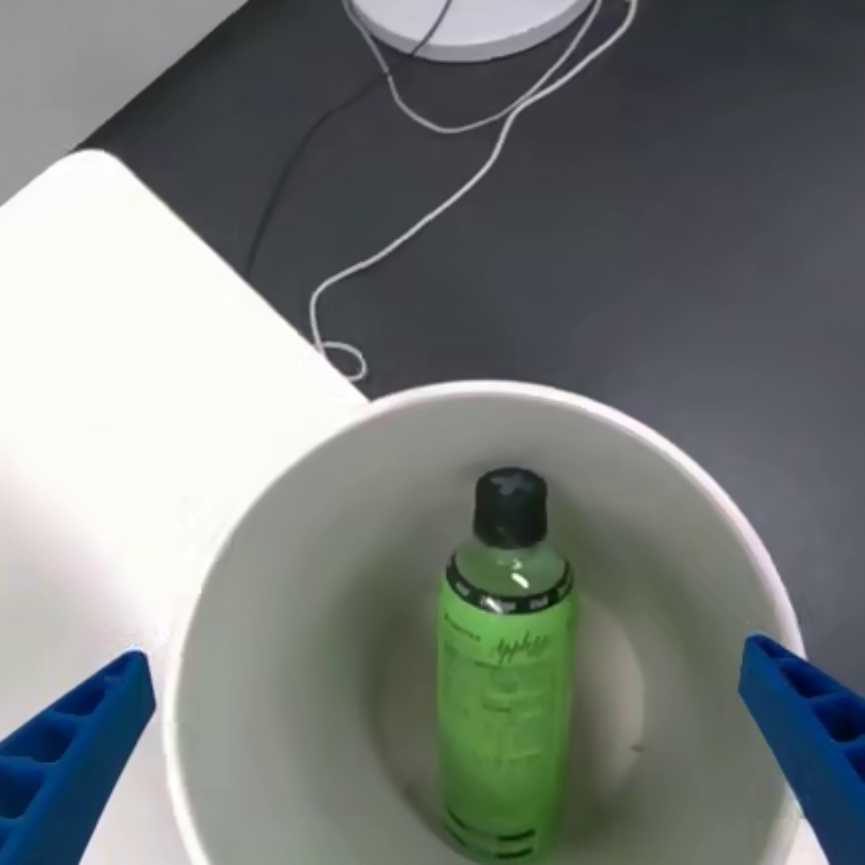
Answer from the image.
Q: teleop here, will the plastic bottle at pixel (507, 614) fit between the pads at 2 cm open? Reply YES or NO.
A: NO
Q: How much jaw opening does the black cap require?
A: Around 2.9 cm, I'd say.
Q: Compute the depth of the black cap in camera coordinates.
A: Close to 32.4 cm.
